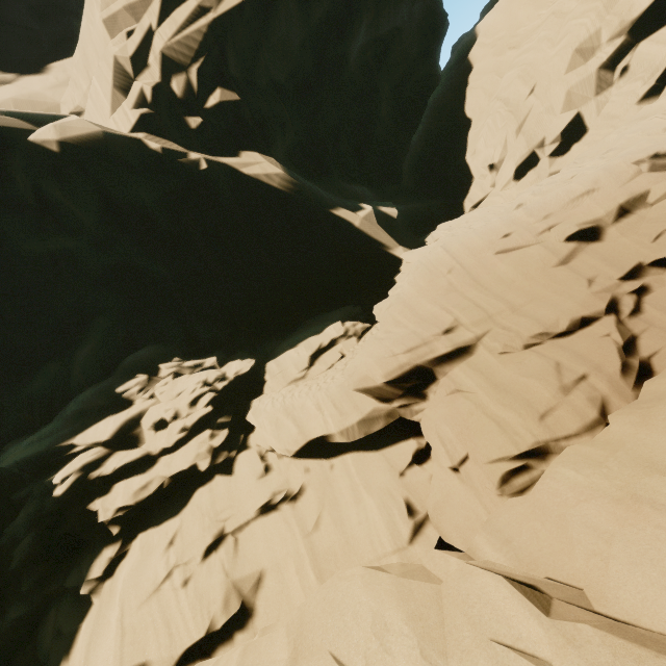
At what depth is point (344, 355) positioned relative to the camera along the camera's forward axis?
45.6 ft

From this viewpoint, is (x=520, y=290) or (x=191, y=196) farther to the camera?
(x=191, y=196)

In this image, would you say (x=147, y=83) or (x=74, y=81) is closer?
(x=147, y=83)

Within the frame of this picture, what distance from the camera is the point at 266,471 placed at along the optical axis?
1047 centimetres

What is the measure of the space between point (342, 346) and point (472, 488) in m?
7.36

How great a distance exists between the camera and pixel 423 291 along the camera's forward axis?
11.8 metres

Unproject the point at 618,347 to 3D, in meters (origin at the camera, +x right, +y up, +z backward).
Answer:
(7.52, -0.37, -8.77)

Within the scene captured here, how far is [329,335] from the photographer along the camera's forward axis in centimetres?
1445

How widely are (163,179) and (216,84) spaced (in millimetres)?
6567

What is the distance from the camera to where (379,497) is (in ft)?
30.4

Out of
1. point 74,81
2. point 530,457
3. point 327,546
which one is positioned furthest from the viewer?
point 74,81

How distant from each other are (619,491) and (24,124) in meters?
23.2

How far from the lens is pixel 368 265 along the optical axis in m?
17.4

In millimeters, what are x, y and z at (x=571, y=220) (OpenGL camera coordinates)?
(7878, 3724, -10984)

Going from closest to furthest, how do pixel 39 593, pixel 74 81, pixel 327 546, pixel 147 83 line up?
pixel 327 546, pixel 39 593, pixel 147 83, pixel 74 81

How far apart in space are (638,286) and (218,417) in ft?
46.8

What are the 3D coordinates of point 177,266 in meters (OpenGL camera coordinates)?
(-8.05, 3.42, -17.23)

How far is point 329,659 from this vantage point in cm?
328

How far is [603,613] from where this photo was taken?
304 centimetres

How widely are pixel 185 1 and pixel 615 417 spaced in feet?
84.4

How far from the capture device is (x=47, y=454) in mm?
11086

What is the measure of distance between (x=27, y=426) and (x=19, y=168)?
10.9 meters

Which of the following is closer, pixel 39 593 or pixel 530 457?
pixel 530 457
